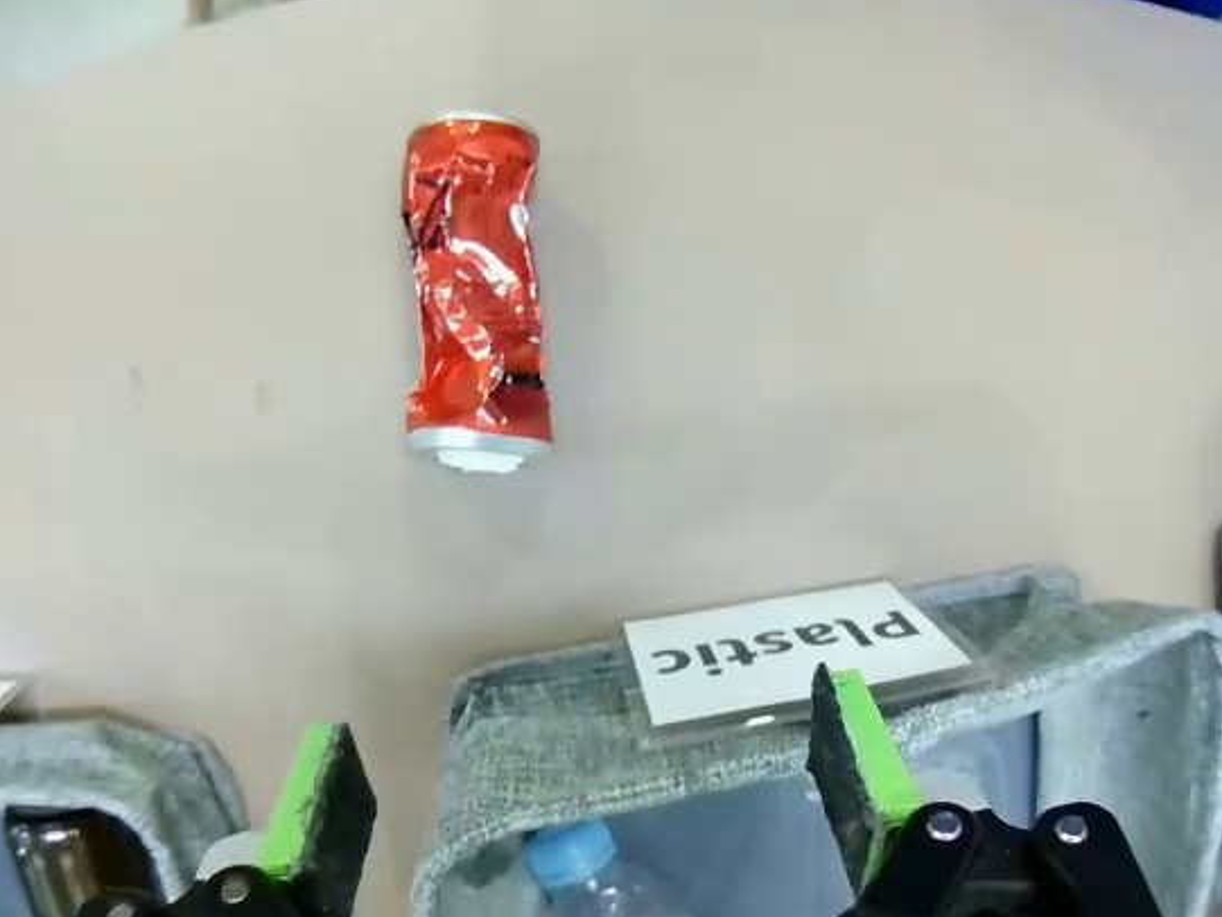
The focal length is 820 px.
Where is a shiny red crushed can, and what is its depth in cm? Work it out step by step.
Position in the image: (477, 398)
Edge pixels: (472, 113), (479, 470)
Size in pixels = √((479 − 472)² + (470 − 113)²) = 357 px
Real size ≈ 13.3 cm
Distance = focal length × real size ÷ size in pixels = 820 × 13.3 ÷ 357 = 30.5 cm
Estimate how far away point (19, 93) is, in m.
0.328
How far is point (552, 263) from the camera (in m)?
0.324
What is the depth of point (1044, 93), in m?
0.328
